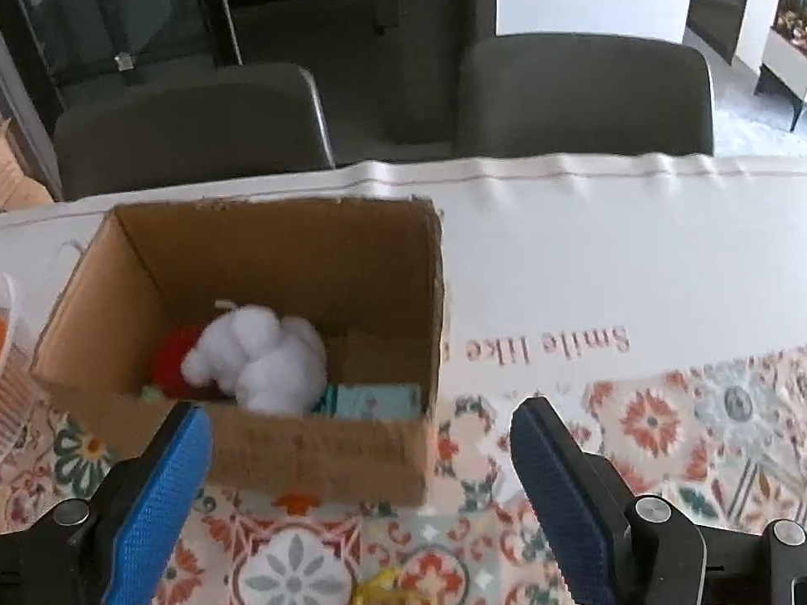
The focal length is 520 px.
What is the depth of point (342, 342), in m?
0.42
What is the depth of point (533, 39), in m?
0.56
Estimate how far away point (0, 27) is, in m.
1.22
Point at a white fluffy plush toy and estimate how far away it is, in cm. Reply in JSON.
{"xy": [260, 358], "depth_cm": 32.5}
